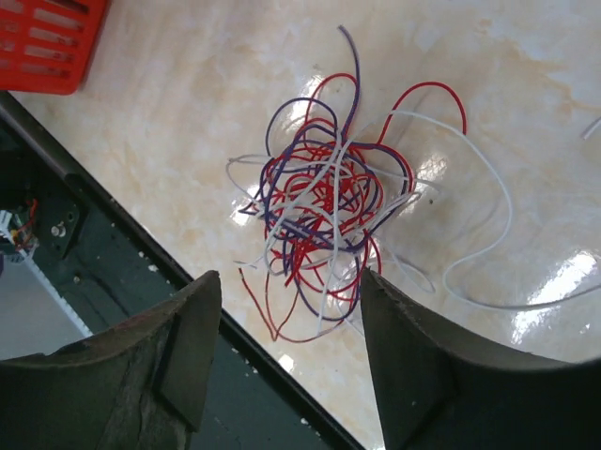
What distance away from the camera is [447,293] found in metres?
0.229

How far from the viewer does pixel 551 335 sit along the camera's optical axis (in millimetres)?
207

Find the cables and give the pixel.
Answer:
(319, 201)

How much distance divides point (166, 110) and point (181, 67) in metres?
0.037

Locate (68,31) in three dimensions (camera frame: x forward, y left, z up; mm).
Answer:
(308, 197, 167)

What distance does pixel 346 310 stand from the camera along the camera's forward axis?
26.0cm

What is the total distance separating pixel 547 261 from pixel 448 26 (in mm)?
147

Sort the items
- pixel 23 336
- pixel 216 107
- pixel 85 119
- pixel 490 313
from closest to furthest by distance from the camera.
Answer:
1. pixel 490 313
2. pixel 216 107
3. pixel 85 119
4. pixel 23 336

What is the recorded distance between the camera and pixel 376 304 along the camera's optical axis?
0.122 meters

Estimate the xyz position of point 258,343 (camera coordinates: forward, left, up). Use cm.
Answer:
(29.6, 3.4, -9.3)

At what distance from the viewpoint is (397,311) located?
0.328ft

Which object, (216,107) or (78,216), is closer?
(216,107)

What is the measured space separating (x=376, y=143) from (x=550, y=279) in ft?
0.420

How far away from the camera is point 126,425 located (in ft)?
0.213

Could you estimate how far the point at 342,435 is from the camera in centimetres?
27.3

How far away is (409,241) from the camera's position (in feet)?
0.775

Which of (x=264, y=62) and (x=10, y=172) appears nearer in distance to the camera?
(x=264, y=62)

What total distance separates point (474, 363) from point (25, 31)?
37.9 centimetres
